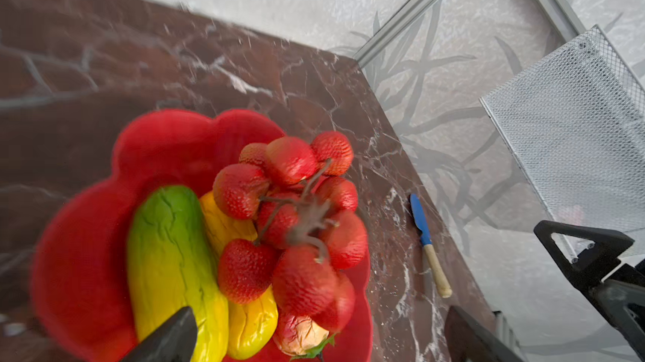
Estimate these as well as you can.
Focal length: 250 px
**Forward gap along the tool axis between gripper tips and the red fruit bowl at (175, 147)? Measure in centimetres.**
12.5 centimetres.

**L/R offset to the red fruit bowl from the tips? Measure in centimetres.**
Left 11.0 centimetres.

